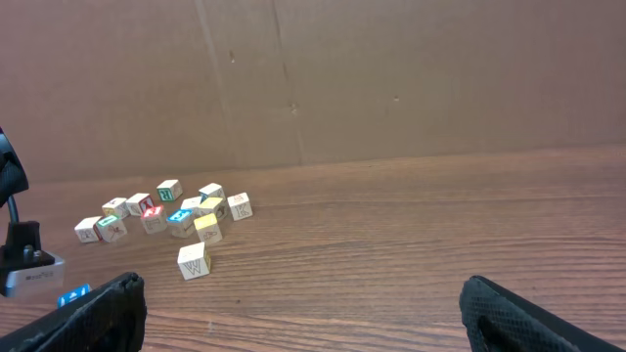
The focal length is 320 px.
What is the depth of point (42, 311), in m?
0.378
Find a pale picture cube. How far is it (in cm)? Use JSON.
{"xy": [170, 189], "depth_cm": 58.6}
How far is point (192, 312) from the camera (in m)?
0.340
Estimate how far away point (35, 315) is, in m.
0.374
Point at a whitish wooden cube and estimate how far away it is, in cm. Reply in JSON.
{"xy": [194, 259], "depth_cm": 37.9}
